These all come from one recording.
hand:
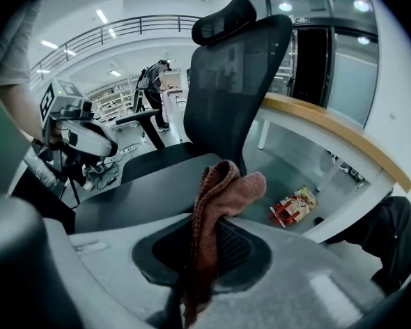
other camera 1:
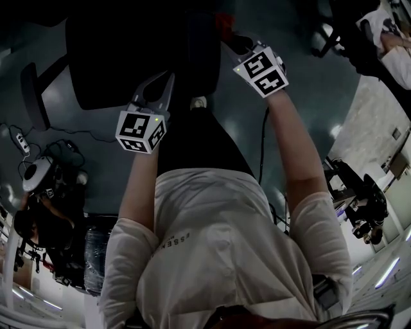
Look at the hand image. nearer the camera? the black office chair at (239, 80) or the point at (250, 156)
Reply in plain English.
Looks like the black office chair at (239, 80).
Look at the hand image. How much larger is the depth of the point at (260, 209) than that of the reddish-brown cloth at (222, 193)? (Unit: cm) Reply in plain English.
Around 66.1 centimetres, I think.
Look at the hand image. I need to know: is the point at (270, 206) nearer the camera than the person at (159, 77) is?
Yep
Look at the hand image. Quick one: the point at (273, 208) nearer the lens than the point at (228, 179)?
Nope
